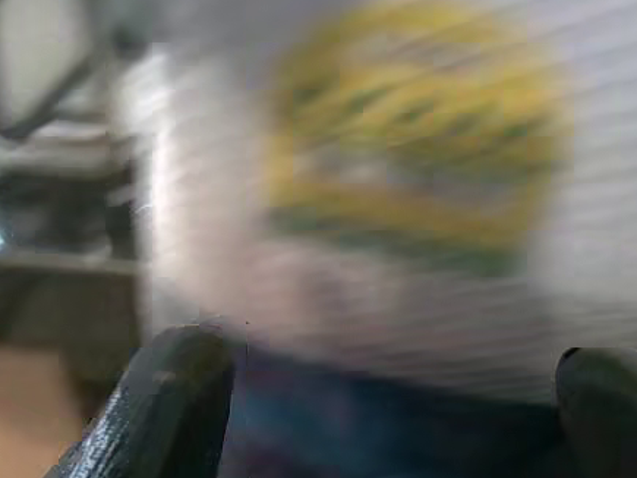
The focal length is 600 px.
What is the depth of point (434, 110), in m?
0.161
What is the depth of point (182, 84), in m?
0.171
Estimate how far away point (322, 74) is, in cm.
16.0
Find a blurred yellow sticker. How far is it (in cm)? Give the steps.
Location: (421, 131)
Edge pixels: (270, 92), (561, 156)
Apparent size = √((561 − 270)² + (156 − 92)²) = 298 px
Physical size ≈ 8.2 cm
Depth = focal length × physical size ÷ apparent size = 600 × 8.2 ÷ 298 = 16.5 cm
